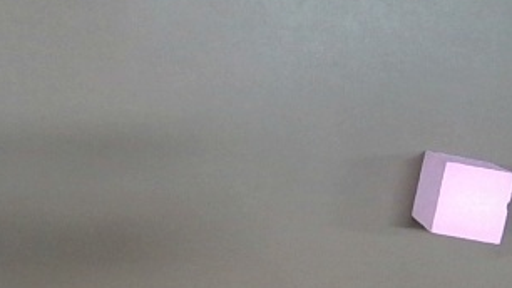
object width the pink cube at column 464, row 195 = 2.9 inches.
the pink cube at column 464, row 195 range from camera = 21.1 inches.
